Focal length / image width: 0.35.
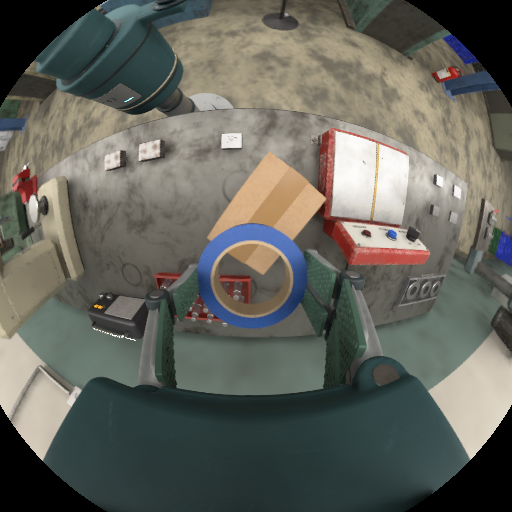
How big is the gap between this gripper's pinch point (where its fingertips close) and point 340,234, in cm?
23.7

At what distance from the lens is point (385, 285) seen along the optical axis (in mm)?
558

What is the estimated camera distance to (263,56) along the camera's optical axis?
0.76 m

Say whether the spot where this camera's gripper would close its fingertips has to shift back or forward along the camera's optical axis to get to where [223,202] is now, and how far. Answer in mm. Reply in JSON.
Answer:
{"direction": "forward", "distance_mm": 268}

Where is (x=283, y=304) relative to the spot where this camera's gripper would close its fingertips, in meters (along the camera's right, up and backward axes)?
(0.032, -0.024, -0.006)

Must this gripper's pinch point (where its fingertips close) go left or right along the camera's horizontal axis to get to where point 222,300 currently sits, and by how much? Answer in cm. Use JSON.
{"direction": "left", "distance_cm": 3.1}

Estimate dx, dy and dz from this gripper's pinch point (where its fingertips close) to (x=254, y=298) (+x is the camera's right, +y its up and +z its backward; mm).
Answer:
(-1, -110, -388)

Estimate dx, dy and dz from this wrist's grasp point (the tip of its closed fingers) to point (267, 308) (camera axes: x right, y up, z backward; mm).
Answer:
(16, -31, -15)

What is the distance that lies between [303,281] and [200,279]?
10.4 cm

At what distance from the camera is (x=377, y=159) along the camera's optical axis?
314 millimetres

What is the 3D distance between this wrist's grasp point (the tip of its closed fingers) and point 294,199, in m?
0.23

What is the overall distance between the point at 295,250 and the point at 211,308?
10.5 cm

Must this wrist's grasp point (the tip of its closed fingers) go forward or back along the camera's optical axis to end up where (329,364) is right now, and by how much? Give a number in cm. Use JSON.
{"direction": "back", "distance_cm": 8.3}

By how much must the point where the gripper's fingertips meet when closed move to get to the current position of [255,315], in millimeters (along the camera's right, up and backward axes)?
(3, -37, -9)

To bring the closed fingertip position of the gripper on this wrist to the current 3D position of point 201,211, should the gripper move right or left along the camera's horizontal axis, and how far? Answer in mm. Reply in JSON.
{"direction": "left", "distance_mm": 141}

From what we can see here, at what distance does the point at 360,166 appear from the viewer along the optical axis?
324mm

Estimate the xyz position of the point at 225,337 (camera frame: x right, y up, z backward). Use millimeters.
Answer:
(-120, -320, -645)

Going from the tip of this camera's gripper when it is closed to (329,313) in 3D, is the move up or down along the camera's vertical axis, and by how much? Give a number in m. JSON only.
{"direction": "down", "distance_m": 0.022}

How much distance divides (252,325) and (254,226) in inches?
4.16

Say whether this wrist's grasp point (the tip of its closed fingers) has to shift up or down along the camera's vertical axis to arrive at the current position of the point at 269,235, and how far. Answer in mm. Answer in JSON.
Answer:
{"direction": "up", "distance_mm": 45}
